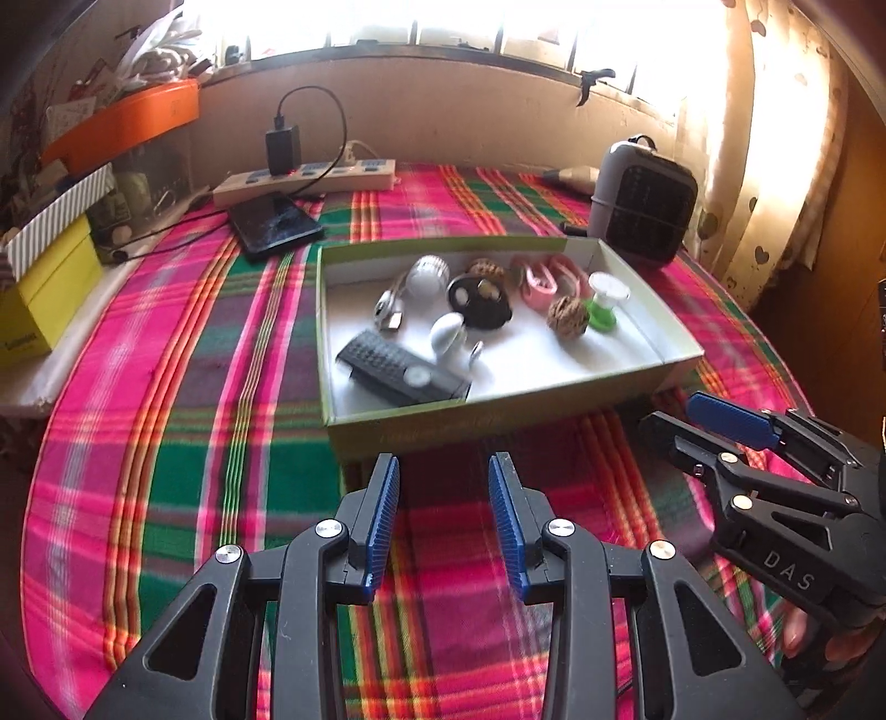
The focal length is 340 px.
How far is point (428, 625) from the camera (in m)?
0.112
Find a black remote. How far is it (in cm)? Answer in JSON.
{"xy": [386, 368], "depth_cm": 16.4}
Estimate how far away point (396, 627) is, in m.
0.110
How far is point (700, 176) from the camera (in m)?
0.376
